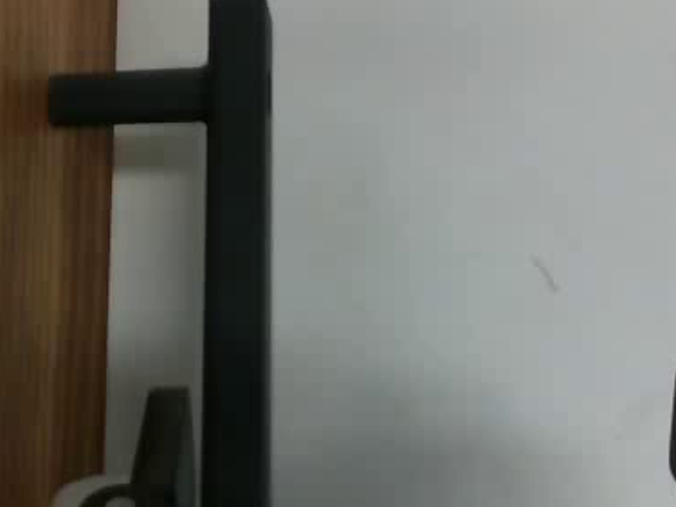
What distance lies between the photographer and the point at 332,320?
302mm

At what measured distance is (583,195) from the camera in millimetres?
302

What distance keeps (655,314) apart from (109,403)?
14.9 cm

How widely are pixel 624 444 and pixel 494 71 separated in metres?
0.108

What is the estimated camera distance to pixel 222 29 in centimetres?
25.4

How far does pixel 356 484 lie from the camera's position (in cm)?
29.1

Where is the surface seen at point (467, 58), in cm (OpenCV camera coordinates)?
(3.6, -5.5, 31.4)

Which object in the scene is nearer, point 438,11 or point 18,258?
point 18,258

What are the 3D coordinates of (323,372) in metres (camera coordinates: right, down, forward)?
(-0.004, 0.033, 0.299)

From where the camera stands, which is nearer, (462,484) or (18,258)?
(18,258)

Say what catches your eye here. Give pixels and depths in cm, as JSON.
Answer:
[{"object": "handle", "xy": [237, 228], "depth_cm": 24.4}]

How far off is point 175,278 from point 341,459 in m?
0.069

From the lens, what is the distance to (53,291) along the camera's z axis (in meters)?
0.255

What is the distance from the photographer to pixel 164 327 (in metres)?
0.306

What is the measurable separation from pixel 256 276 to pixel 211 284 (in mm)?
10

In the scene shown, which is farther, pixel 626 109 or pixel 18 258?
pixel 626 109

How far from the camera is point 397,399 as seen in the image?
0.295 meters

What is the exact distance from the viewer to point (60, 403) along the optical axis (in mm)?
258
